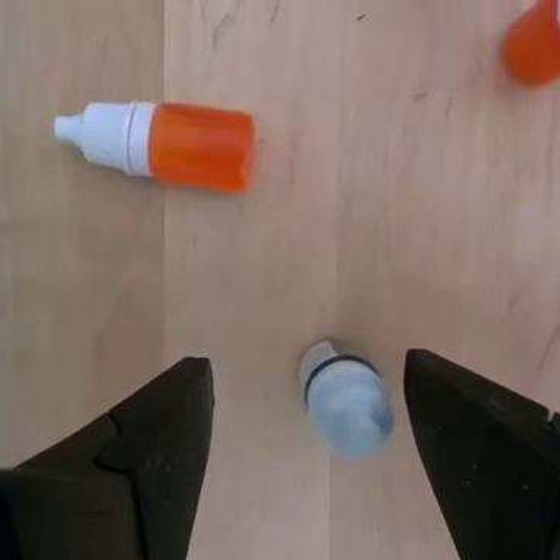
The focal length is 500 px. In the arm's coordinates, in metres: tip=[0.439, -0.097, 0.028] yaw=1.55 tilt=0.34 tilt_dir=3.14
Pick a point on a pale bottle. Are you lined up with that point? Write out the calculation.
Pale bottle: at (346, 399)
Where the gripper would land: (310, 369)
Gap right in the image: about 0.005 m
Gap up in the image: about -0.003 m
Image right, in the arm's axes = (cos(yaw), sin(yaw)) = (cos(1.55), sin(1.55)) = (0.021, 1.000)
Image up, in the arm's axes = (-sin(yaw), cos(yaw)) = (-1.000, 0.021)
Move = gap right * image right + gap up * image up = 0.005 * (0.021, 1.000) + (-0.003) * (-1.000, 0.021) = (0.003, 0.005) m
Goal = tip + move = (0.439, -0.097) + (0.003, 0.005) = (0.442, -0.092) m
Length of the move = sqrt(0.003^2 + 0.005^2) = 0.006 m
Lined up (within 0.02 m)? 0.006 < 0.02, so yes
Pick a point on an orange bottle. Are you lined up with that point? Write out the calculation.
Orange bottle: at (159, 143)
Where the gripper would land: (310, 369)
Gap right in the image: about -0.035 m
Gap up in the image: about 0.051 m
Image right, in the arm's axes = (cos(yaw), sin(yaw)) = (cos(1.55), sin(1.55)) = (0.021, 1.000)
Image up, in the arm's axes = (-sin(yaw), cos(yaw)) = (-1.000, 0.021)
Move = gap right * image right + gap up * image up = -0.035 * (0.021, 1.000) + 0.051 * (-1.000, 0.021) = (-0.052, -0.034) m
Goal = tip + move = (0.439, -0.097) + (-0.052, -0.034) = (0.387, -0.131) m
Length of the move = sqrt((-0.052)^2 + (-0.034)^2) = 0.062 m
Lined up (within 0.02 m)? 0.062 >= 0.02, so no
